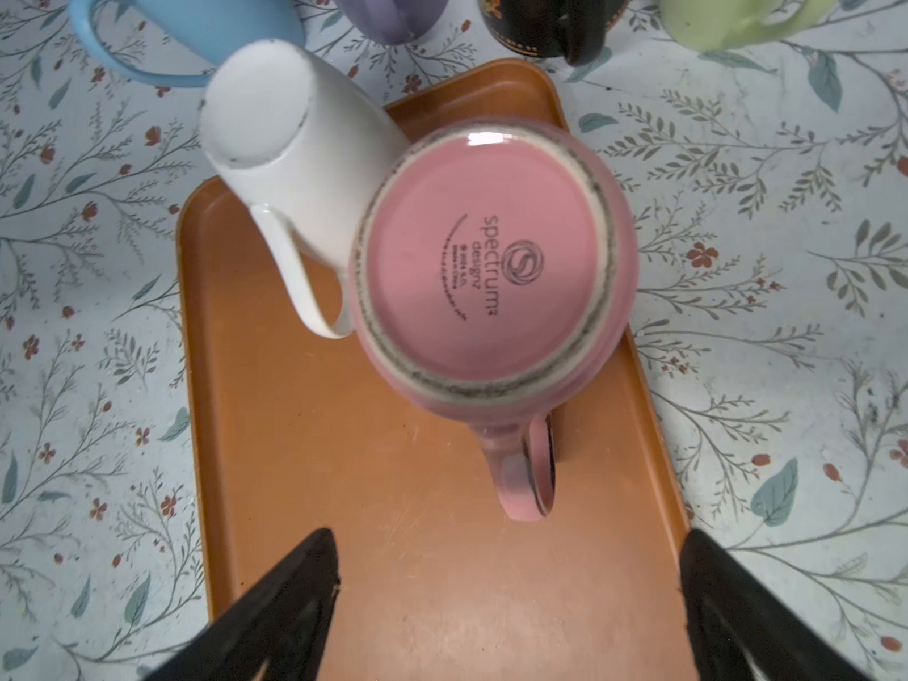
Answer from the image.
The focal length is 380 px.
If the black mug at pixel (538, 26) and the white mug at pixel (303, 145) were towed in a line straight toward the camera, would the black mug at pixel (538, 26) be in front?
no
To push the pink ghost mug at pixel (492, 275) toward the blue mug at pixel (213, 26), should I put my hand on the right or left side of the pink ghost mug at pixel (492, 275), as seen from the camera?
right
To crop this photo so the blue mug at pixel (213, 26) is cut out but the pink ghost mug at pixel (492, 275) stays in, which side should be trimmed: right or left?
left
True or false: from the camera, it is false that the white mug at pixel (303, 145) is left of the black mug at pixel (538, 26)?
false
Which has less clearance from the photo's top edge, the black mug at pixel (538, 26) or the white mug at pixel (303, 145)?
the black mug
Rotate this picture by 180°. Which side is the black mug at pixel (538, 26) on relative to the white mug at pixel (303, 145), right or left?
left
